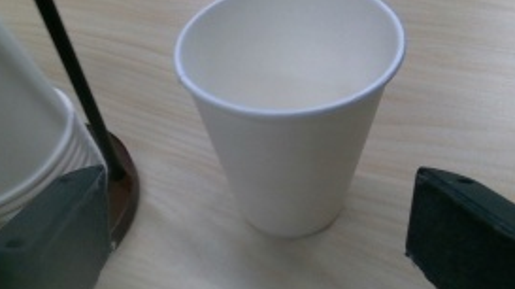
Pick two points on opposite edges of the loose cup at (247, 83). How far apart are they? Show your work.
Real span: about 7.0 cm
Edge pixels: (175, 54), (367, 133)
Span in pixels = sqrt((367 - 175)^2 + (133 - 54)^2) = 208 px
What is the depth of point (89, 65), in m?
0.300
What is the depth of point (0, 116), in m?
0.144
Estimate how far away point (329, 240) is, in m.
0.183
